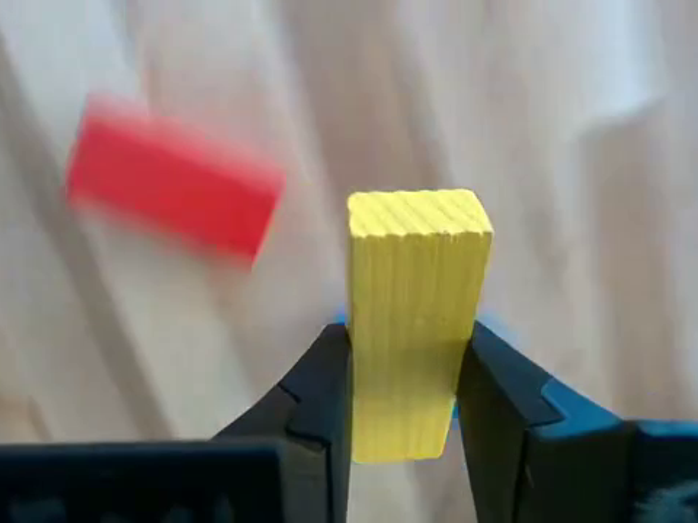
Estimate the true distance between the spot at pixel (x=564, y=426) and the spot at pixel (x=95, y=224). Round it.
17 cm

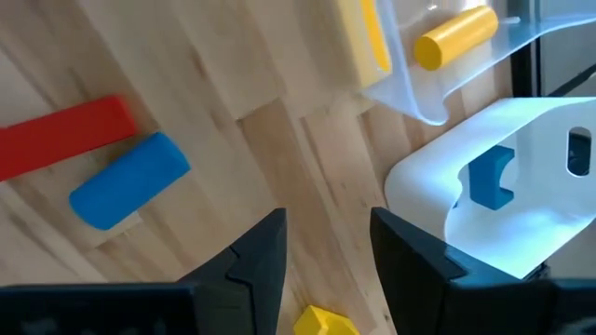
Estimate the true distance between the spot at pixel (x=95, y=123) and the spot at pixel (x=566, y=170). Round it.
42 cm

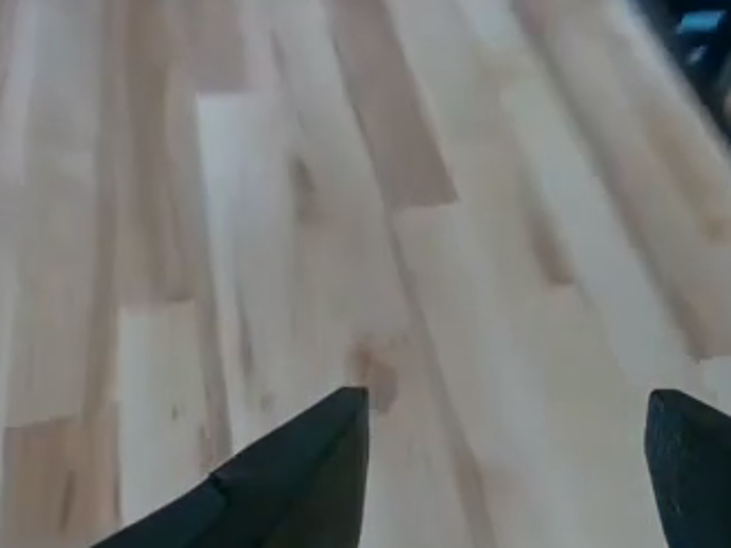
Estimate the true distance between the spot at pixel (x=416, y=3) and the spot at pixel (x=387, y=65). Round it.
8 cm

